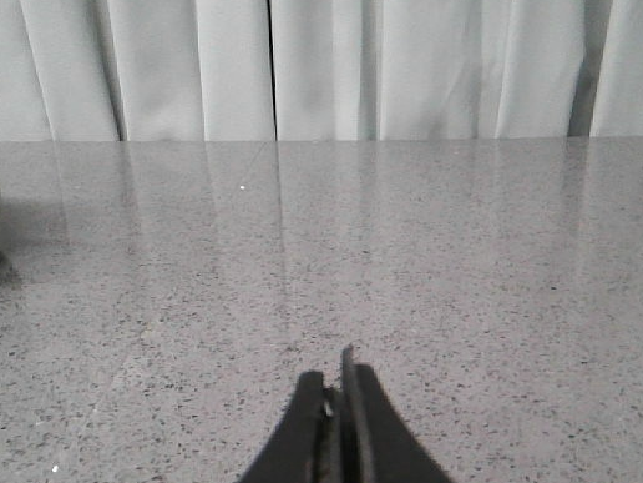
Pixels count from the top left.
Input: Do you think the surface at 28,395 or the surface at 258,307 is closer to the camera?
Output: the surface at 28,395
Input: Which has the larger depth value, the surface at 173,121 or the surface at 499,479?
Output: the surface at 173,121
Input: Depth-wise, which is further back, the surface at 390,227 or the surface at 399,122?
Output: the surface at 399,122
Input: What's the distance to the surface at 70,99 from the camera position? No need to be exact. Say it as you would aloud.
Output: seven hundred fifty-eight millimetres
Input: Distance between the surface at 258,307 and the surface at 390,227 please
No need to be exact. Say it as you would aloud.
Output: one hundred sixty millimetres
